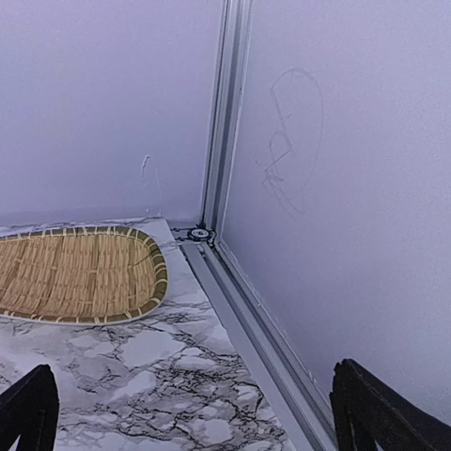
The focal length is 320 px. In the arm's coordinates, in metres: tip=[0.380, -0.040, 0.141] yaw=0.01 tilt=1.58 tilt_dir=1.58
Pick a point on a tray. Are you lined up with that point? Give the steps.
Tray: pixel (69, 272)
Spot straight below the gripper: below the image
Gap right in the image ≈ -0.128 m
Gap up in the image ≈ 0.224 m
Image right, in the arm's axes = (cos(yaw), sin(yaw)) = (cos(0.01), sin(0.01)) = (1.000, 0.010)
Image up, in the arm's axes = (-sin(yaw), cos(yaw)) = (-0.010, 1.000)
Move = gap right × image right + gap up × image up = -0.128 × (1.000, 0.010) + 0.224 × (-0.010, 1.000) = (-0.130, 0.223) m
Target = tip + move = (0.380, -0.040) + (-0.130, 0.223) = (0.250, 0.183) m
Length of the move = √((-0.130)² + 0.223²) = 0.258 m
Lined up (within 0.02 m)? 0.258 ≥ 0.02, so no
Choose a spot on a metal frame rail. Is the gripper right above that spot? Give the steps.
Metal frame rail: pixel (252, 310)
Spot straight below the gripper: below the image
Gap right in the image ≈ 0.081 m
Gap up in the image ≈ 0.218 m
Image right, in the arm's axes = (cos(yaw), sin(yaw)) = (cos(0.01), sin(0.01)) = (1.000, 0.010)
Image up, in the arm's axes = (-sin(yaw), cos(yaw)) = (-0.010, 1.000)
Move = gap right × image right + gap up × image up = 0.081 × (1.000, 0.010) + 0.218 × (-0.010, 1.000) = (0.079, 0.219) m
Target = tip + move = (0.380, -0.040) + (0.079, 0.219) = (0.459, 0.179) m
Length of the move = √(0.079² + 0.219²) = 0.233 m
Lined up (within 0.02 m)? 0.233 ≥ 0.02, so no
